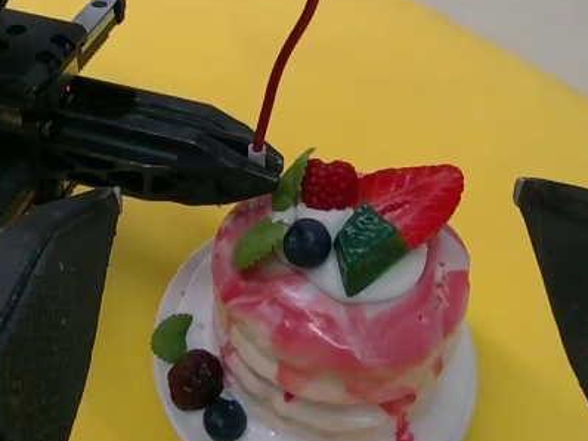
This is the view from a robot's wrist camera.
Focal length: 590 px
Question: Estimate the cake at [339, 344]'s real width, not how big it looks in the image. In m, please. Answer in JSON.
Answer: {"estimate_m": 0.073}

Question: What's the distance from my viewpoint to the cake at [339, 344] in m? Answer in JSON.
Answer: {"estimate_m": 0.160}

